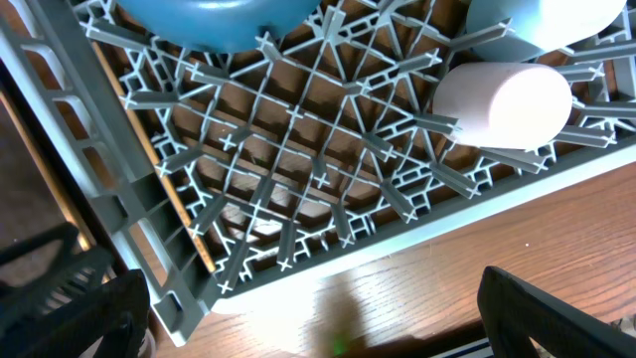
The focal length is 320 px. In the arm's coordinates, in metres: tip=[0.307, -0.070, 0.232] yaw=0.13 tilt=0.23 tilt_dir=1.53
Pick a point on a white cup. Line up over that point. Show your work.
White cup: pixel (507, 98)
Where the gripper would land: (306, 165)
Error right in the picture: about 0.134 m
Error up in the picture: about 0.063 m
Picture right, in the arm's axes = (cos(yaw), sin(yaw)) = (cos(0.13), sin(0.13)) = (0.992, 0.130)
Picture up, in the arm's axes = (-sin(yaw), cos(yaw)) = (-0.130, 0.992)
Move = error right * picture right + error up * picture up = 0.134 * (0.992, 0.130) + 0.063 * (-0.130, 0.992) = (0.125, 0.080) m
Goal = tip + move = (0.307, -0.070) + (0.125, 0.080) = (0.432, 0.010) m
Length of the move = sqrt(0.125^2 + 0.080^2) = 0.148 m
Lined up already (within 0.02 m)? 0.148 >= 0.02, so no
